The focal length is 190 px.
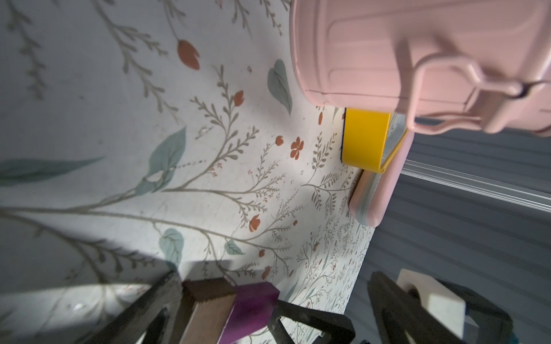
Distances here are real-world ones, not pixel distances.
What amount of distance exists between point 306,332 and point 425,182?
0.63 metres

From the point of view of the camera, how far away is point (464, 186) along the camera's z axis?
0.60 metres

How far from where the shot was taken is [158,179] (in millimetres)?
77

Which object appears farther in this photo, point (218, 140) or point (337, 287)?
point (337, 287)

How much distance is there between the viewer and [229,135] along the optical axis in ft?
0.32

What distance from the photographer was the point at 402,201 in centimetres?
68.2

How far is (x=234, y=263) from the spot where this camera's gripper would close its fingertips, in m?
0.04

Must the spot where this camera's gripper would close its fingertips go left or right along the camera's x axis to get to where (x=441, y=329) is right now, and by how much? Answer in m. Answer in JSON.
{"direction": "right", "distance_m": 0.053}

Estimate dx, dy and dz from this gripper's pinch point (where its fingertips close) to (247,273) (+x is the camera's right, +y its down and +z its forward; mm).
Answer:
(-21, 20, 48)

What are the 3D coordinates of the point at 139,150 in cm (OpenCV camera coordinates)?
(-4.9, -0.8, 7.0)

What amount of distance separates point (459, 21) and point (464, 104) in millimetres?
32

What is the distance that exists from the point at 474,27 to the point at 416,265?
2.394 ft

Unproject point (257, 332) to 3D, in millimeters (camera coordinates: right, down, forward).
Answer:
(-17, 142, 183)

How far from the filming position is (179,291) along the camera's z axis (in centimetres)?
9.6

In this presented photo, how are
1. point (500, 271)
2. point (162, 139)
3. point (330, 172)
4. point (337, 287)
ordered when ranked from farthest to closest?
point (500, 271) > point (337, 287) > point (330, 172) > point (162, 139)

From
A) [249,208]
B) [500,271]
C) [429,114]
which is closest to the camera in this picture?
[429,114]

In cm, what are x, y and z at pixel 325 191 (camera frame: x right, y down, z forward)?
(5.5, 2.0, 21.5)

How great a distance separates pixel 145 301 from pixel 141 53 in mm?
83

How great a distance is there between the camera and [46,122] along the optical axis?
2.03 inches

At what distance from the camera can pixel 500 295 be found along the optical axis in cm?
50.0

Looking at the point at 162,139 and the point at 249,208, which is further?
the point at 249,208

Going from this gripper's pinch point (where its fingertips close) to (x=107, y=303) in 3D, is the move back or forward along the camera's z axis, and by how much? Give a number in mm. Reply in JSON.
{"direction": "back", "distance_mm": 20}

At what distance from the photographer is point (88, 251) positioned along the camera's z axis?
2.60 inches

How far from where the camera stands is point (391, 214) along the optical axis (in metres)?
0.69

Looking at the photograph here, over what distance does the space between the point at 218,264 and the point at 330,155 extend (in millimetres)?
140

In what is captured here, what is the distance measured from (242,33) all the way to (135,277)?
0.11 meters
